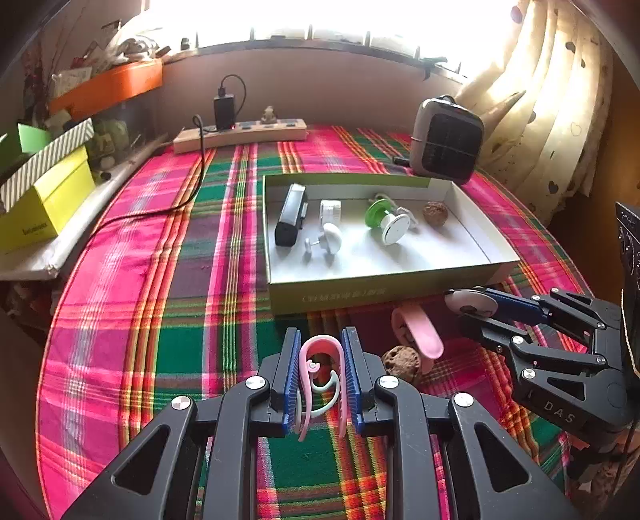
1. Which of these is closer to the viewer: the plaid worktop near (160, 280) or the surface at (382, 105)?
the plaid worktop near (160, 280)
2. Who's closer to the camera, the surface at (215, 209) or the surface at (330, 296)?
the surface at (330, 296)
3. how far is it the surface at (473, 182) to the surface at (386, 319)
386 mm
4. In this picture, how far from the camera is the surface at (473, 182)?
390 mm
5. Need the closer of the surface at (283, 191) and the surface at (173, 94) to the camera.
the surface at (283, 191)
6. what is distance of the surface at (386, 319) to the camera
179 mm
